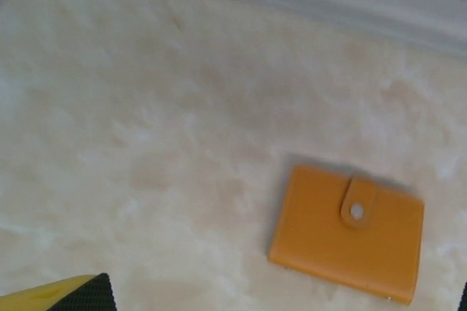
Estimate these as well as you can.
1. If this photo were rotated 180 degrees, which side would the holder near (347,232) be on, right or left?
left
2. Suppose the holder near (347,232) moved straight down the image without any sideways drift. Would it end up in the right half of the frame?
yes
